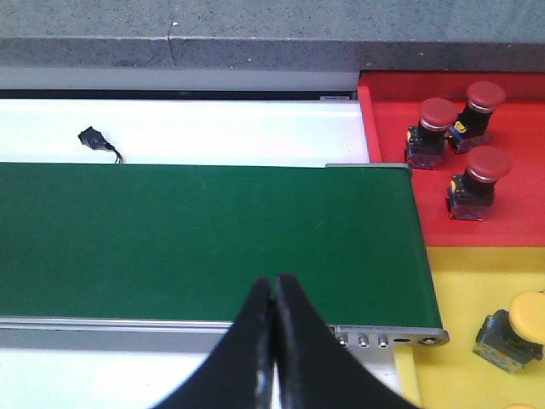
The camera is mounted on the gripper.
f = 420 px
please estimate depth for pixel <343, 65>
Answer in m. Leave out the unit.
0.494
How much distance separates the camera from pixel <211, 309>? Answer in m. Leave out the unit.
0.308
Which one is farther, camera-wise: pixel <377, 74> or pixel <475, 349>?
pixel <377, 74>
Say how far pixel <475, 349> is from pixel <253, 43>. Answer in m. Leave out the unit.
0.373
